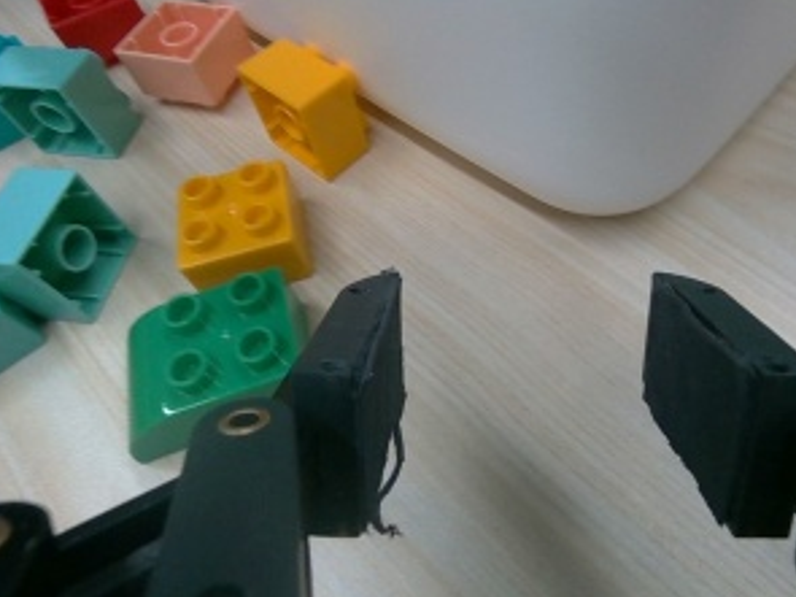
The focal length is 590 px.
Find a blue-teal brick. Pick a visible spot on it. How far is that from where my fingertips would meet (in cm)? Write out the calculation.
Where the fingertips would meet: at (520, 311), depth ≈ 11.2 cm
Blue-teal brick: at (47, 244), depth ≈ 15.6 cm
Forward = object depth - fingertip depth = 15.6 - 11.2 = 4.4 cm
Right of the fingertips ≈ -12.3 cm
Down from the fingertips ≈ -1.5 cm
Distance = √(forward² + right² + down²) = √(4.4² + (-12.3)² + (-1.5)²) = 13.1 cm
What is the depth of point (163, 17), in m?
0.214
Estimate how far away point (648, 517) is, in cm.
13.0
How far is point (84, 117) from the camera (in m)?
0.190
